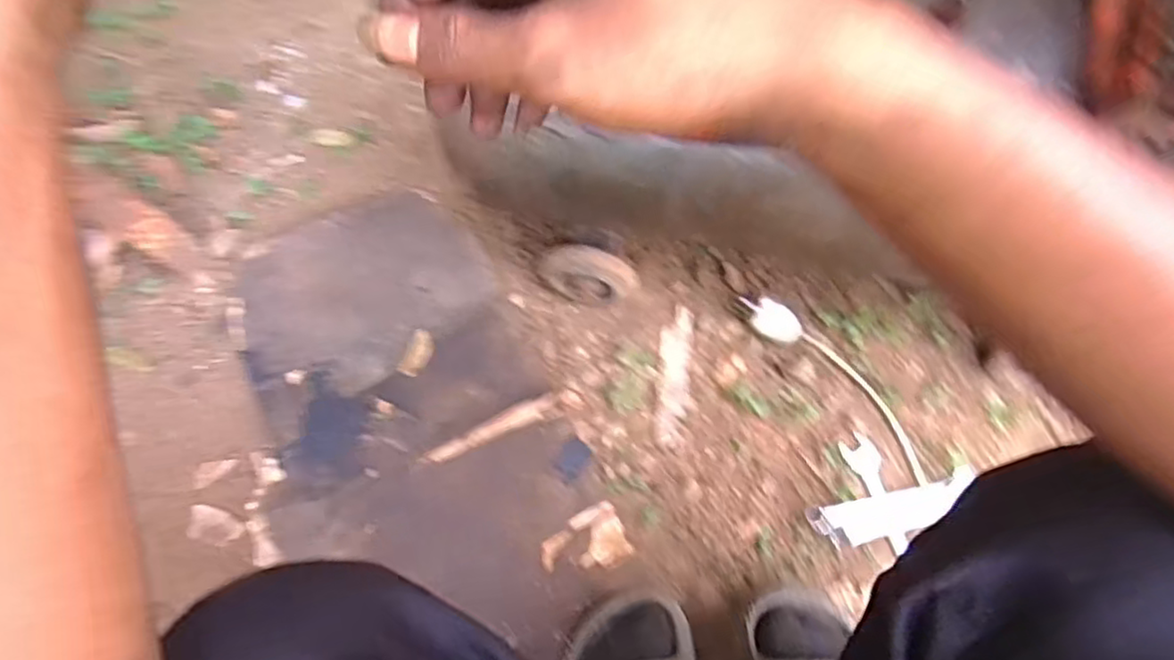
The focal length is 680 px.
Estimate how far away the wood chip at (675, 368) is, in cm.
69.6
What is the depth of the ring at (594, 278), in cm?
68.5
